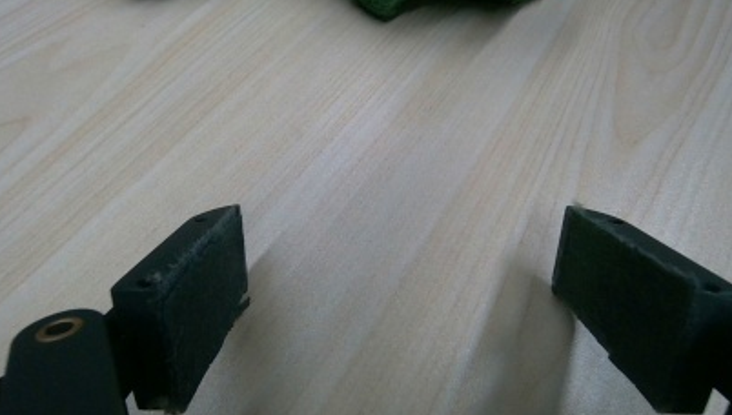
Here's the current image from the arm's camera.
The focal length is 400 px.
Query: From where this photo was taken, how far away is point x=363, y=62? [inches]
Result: 5.6in
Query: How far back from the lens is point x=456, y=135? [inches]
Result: 5.0in
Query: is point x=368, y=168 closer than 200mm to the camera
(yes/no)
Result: yes
